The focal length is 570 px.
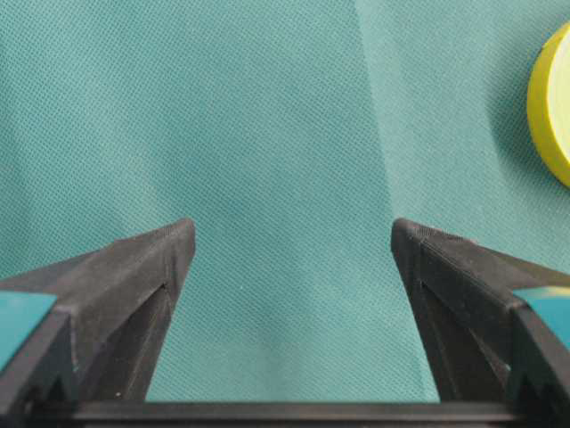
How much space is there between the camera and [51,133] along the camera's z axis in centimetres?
20.9

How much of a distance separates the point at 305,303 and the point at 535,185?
0.094 meters

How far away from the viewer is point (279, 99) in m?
0.208

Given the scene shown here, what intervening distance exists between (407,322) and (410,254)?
0.222 feet

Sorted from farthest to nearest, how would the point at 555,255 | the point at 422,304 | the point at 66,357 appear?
the point at 555,255 > the point at 422,304 > the point at 66,357

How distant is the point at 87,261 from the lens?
0.400 feet

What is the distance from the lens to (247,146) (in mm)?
208

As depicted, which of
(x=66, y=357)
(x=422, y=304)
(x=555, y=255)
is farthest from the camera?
(x=555, y=255)

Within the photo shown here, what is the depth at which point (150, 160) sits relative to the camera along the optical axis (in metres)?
0.209

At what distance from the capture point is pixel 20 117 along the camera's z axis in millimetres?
209

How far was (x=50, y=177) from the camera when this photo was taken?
0.209 meters

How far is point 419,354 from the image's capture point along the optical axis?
20.6cm

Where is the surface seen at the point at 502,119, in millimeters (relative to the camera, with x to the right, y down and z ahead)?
(83, -33, 206)

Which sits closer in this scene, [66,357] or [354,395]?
[66,357]

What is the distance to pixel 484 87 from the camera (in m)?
0.206

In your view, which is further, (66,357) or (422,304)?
(422,304)

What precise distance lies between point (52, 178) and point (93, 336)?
0.121m

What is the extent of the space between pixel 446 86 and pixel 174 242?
0.389 feet

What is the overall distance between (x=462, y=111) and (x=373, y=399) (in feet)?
0.359

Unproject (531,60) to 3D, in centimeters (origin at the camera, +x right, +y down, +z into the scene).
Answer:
(9.3, -5.5, 20.5)

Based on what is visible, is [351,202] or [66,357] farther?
[351,202]

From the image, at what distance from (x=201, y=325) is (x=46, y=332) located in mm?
120

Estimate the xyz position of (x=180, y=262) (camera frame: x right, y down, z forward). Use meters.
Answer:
(-0.026, 0.014, 0.154)
